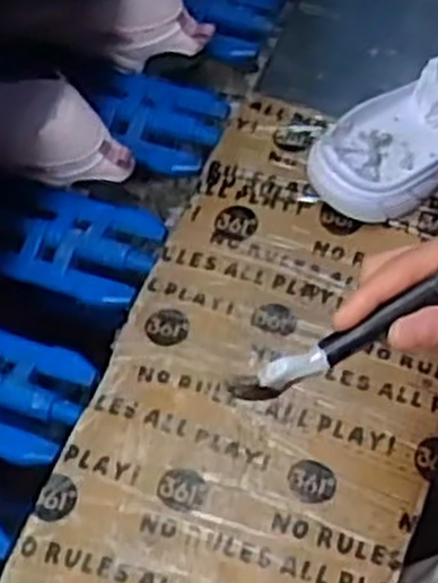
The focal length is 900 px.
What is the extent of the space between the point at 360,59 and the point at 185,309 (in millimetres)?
299

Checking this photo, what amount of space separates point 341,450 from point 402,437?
4.4 centimetres

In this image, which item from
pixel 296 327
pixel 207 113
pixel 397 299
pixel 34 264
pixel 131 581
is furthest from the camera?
pixel 207 113

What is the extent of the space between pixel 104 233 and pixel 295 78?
8.51 inches

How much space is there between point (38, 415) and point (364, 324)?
0.32m

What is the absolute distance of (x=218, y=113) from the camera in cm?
82.5

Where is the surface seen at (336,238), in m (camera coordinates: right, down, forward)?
(0.093, -0.041, 0.702)

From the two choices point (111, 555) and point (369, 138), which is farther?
point (369, 138)

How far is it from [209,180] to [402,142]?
160 millimetres

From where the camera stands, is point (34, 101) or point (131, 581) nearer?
point (131, 581)

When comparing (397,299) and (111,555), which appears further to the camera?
(111,555)

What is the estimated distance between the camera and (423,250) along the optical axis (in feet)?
1.52

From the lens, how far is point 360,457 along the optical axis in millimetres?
617

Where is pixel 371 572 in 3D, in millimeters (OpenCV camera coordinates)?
(100, 183, 575)

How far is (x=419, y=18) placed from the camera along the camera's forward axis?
2.720ft

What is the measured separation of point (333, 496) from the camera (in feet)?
1.98

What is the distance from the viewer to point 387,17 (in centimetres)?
82.8

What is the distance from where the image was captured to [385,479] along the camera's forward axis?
1.990 ft

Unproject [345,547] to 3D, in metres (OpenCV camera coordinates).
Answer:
(0.084, 0.169, 0.585)

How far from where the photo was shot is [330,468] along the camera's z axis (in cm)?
61.3

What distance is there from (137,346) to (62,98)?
20.3cm

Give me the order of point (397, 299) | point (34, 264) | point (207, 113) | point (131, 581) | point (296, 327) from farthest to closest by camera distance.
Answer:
1. point (207, 113)
2. point (34, 264)
3. point (296, 327)
4. point (131, 581)
5. point (397, 299)

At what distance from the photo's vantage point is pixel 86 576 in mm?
588
